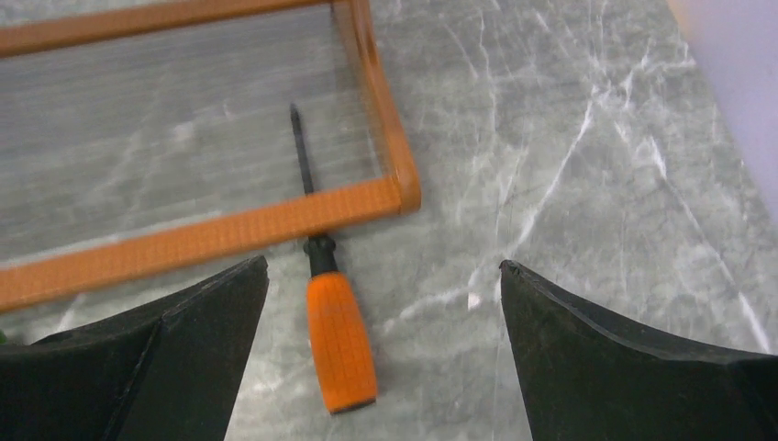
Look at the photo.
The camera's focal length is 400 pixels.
**Can you tell how far the orange-handled screwdriver at 336,326 is from the camera?
a: 60.8 cm
b: 33.6 cm
c: 18.6 cm
d: 10.3 cm**
c

**sideways move needed to align with the orange-handled screwdriver at 336,326?
a: right by 2.2 cm
b: left by 2.2 cm**
b

